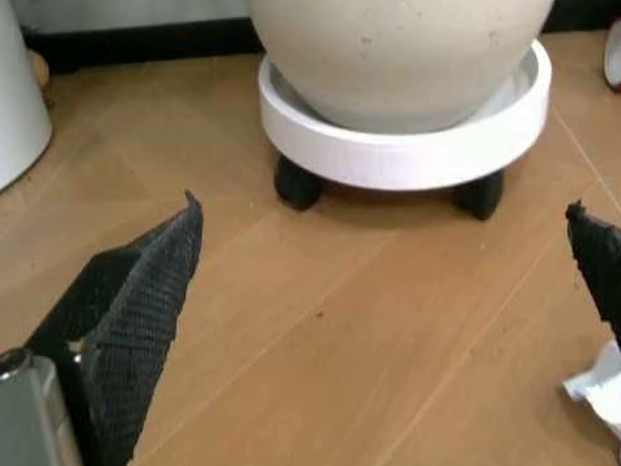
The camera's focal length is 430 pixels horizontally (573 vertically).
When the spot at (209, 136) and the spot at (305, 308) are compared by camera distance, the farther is the spot at (209, 136).
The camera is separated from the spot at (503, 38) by 411 millimetres.
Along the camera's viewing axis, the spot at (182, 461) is 379 millimetres out.
